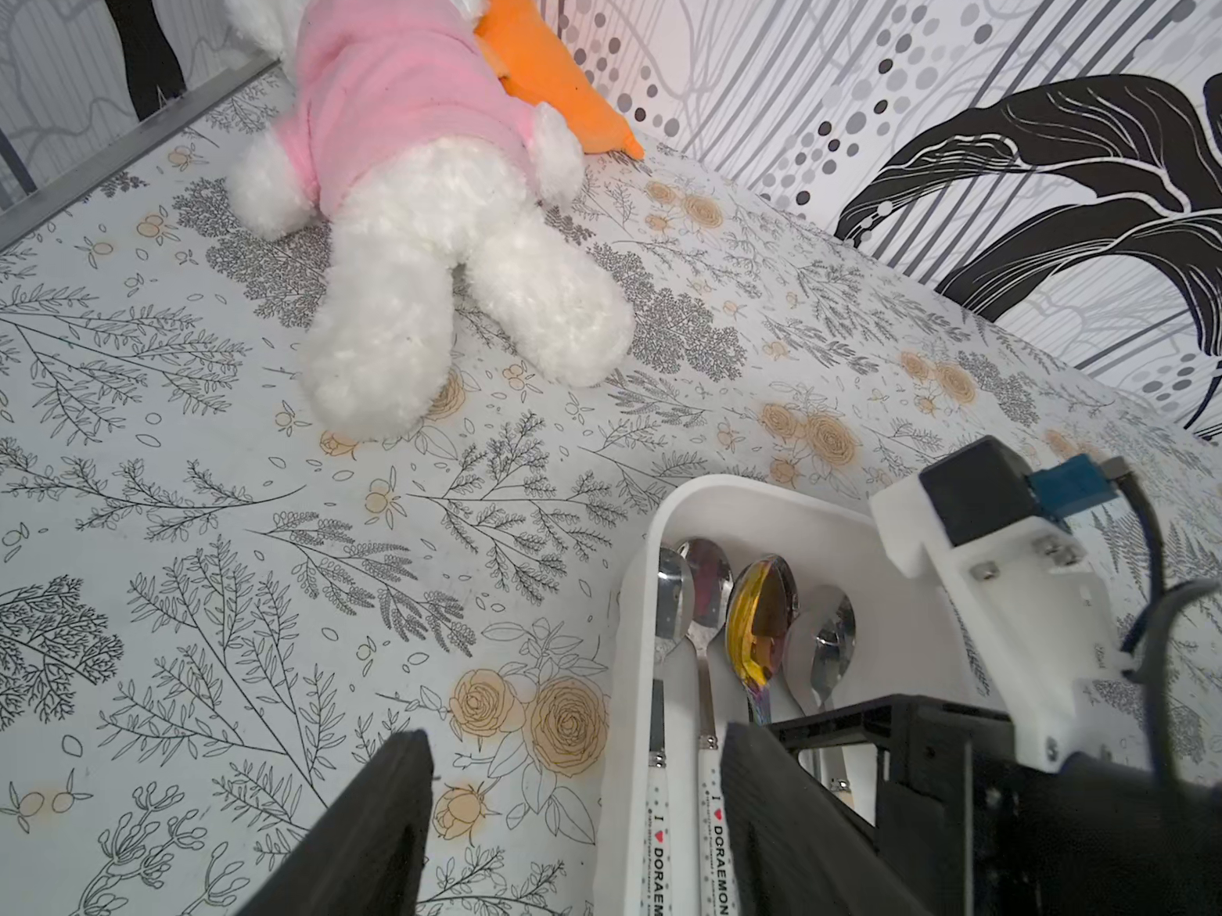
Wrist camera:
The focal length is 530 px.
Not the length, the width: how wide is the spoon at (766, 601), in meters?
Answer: 0.031 m
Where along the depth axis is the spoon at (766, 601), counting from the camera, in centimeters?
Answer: 26.4 cm
